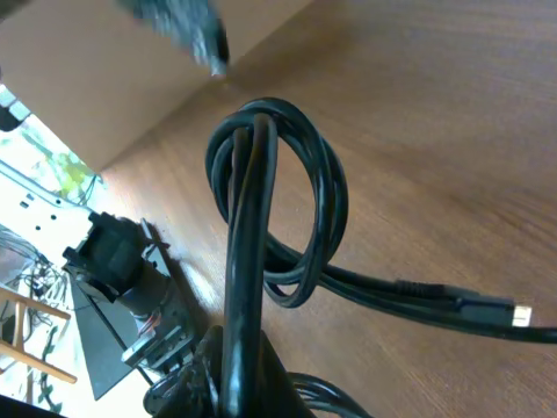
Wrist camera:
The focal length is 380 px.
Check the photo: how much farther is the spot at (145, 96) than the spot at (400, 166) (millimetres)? 379mm.
